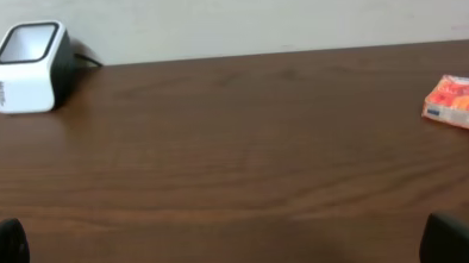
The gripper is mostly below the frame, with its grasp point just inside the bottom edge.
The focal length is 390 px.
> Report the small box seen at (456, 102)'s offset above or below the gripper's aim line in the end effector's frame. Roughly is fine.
Move 9 centimeters down.
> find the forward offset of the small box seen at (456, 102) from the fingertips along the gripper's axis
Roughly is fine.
About 31 centimeters.
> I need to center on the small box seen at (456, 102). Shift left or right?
That's right.
